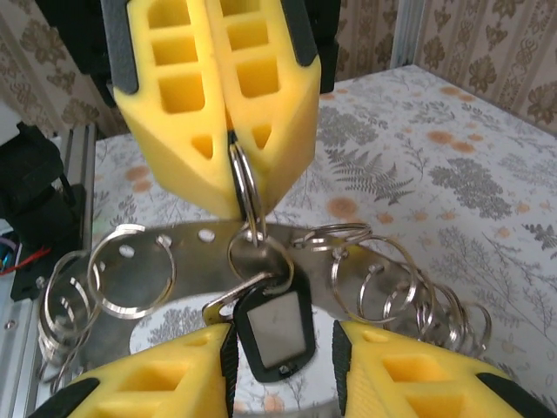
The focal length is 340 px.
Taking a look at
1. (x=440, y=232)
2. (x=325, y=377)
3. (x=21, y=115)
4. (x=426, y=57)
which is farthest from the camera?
(x=426, y=57)

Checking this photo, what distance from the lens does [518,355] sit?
0.978ft

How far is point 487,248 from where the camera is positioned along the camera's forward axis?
386mm

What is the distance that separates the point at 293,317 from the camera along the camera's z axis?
0.109m

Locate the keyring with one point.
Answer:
(172, 261)

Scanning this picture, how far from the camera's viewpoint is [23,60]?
580mm

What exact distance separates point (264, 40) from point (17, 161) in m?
0.375

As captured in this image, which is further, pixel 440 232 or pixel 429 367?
pixel 440 232

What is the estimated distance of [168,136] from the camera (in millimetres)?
77

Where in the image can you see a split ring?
[247, 187]

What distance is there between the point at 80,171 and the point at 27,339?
0.302 metres

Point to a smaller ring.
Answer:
[257, 257]

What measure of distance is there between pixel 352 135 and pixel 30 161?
456mm

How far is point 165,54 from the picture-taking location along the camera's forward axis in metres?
0.085

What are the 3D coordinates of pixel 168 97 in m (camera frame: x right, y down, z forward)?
(-0.028, -0.027, 0.084)

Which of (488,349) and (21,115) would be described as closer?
(488,349)

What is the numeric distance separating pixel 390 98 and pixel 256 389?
22.78 inches

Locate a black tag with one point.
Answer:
[271,327]

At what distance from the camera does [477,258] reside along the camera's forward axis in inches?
14.83

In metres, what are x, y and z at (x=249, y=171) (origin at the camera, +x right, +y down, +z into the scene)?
(-0.007, -0.008, 0.076)

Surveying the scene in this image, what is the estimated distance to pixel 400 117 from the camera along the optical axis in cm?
61.3
